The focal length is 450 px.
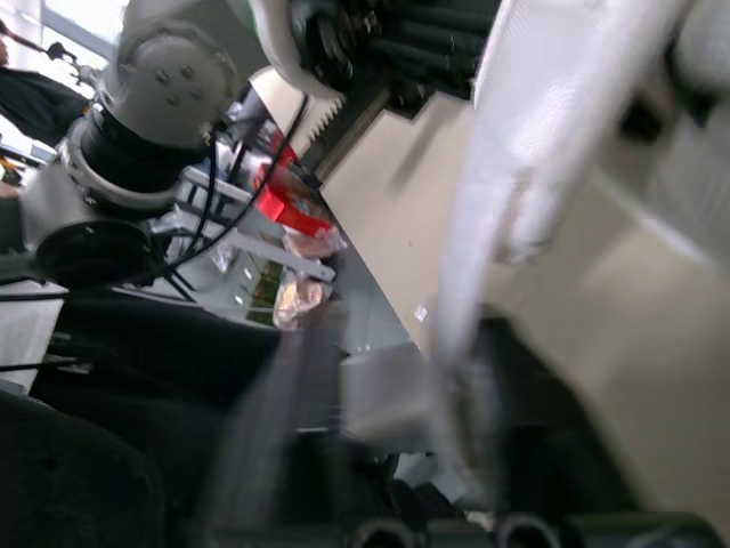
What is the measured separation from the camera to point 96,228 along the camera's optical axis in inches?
9.22

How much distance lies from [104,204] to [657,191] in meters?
0.247

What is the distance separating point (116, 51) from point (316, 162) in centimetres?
10.8

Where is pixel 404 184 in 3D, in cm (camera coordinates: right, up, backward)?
(1.5, 3.8, -18.2)

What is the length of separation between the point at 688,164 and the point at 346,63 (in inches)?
3.84

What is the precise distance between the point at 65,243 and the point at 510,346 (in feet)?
0.788

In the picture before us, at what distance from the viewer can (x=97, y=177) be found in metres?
0.224

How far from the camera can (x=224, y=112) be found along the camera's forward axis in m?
0.210

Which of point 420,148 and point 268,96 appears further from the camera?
point 268,96

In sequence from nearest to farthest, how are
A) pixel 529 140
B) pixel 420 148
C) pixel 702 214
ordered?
pixel 529 140 < pixel 702 214 < pixel 420 148

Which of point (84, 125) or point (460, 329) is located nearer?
point (460, 329)

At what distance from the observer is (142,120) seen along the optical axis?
20.0cm

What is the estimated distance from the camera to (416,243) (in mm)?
166

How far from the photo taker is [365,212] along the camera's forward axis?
19.8cm

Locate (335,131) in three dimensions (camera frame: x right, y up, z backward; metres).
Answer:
(-0.010, 0.046, -0.141)

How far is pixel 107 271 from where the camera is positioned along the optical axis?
0.808ft

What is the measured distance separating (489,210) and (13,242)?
0.255m

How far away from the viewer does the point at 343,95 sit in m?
0.146

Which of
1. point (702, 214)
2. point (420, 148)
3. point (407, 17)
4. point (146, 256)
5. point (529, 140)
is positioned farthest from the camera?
point (146, 256)

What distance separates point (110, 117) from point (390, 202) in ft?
0.448

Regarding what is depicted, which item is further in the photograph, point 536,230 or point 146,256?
point 146,256

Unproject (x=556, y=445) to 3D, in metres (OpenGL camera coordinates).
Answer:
(0.026, -0.024, -0.062)

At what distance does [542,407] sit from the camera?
6.6 centimetres
